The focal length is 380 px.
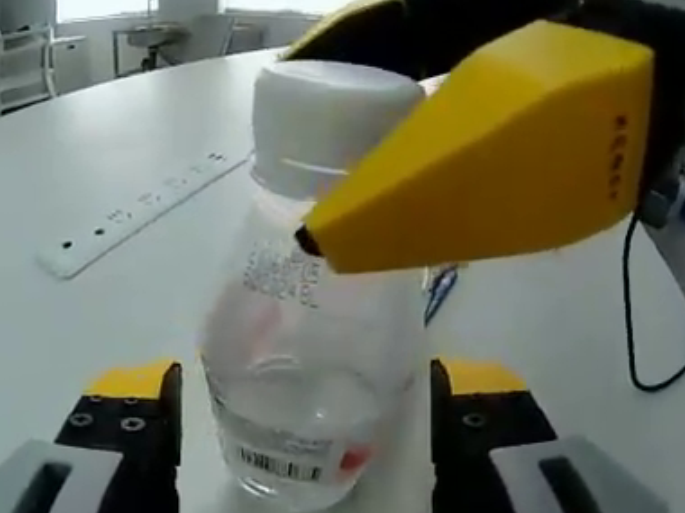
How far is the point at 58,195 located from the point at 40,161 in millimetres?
129

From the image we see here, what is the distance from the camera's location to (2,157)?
1.224 feet

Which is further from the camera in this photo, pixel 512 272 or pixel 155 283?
pixel 512 272

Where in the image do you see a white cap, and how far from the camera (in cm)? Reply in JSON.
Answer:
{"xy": [337, 116], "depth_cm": 5.4}

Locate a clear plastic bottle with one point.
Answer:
[310,366]

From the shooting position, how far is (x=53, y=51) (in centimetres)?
203.7

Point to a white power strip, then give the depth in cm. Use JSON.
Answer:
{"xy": [137, 211], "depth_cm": 32.3}

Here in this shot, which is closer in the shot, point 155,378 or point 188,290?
point 155,378

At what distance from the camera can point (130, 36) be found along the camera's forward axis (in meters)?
2.208

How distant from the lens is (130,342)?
0.207m

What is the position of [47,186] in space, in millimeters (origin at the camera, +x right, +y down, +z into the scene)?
(-333, -67, 331)

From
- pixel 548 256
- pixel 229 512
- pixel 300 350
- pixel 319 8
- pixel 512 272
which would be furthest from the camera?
pixel 319 8

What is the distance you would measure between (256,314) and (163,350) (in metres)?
0.169

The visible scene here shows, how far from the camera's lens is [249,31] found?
85.06 inches

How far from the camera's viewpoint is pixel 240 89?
76.7cm

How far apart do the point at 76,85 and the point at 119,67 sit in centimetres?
43.5

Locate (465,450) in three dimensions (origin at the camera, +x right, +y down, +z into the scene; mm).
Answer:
(27, 43, 71)

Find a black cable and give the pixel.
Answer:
[628, 308]

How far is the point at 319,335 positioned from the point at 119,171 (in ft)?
1.355

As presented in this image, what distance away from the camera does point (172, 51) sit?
2373 millimetres

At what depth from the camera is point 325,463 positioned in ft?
0.307
